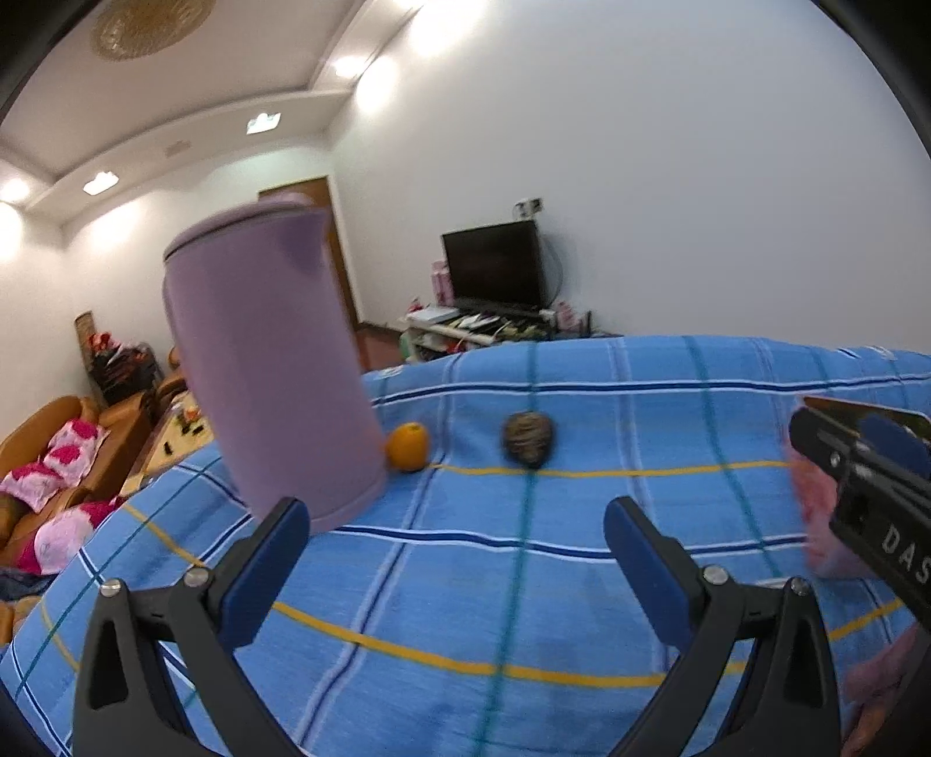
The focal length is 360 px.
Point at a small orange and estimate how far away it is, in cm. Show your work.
Pixel: (408, 446)
Endpoints: (407, 423), (407, 473)
Apparent span = 473 - 423 = 50 px
Real span ≈ 4.1 cm
Depth = focal length × real span / apparent span = 360 × 4.1 / 50 = 29.5 cm
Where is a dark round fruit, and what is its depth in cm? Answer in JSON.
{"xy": [528, 440], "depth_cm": 26.3}
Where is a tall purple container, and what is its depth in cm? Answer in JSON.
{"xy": [268, 373], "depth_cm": 19.9}
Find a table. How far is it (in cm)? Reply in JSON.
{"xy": [524, 583], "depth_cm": 17.3}
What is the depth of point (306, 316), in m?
0.208
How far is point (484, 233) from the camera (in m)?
1.771
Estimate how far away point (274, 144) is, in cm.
311.6
